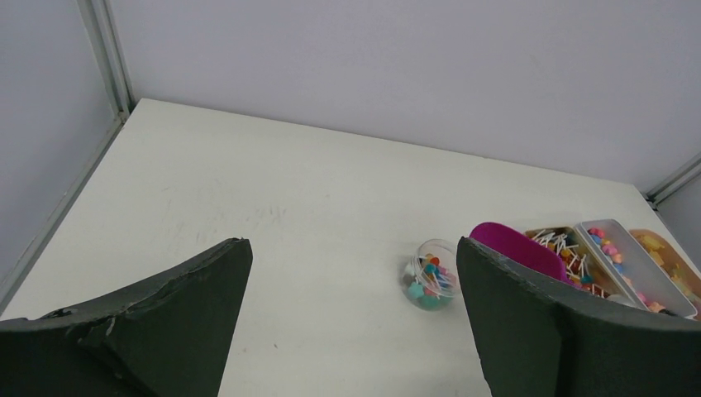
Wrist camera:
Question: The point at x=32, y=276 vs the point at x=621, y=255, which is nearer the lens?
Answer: point at x=32, y=276

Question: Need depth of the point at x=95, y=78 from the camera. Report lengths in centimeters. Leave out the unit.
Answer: 59.0

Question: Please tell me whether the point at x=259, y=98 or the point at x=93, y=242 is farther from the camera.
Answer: point at x=259, y=98

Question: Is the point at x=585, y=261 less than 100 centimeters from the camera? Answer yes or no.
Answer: Yes

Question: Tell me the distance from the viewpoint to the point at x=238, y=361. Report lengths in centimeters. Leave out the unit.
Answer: 40.2

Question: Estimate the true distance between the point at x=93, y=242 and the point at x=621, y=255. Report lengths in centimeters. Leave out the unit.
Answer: 83.7

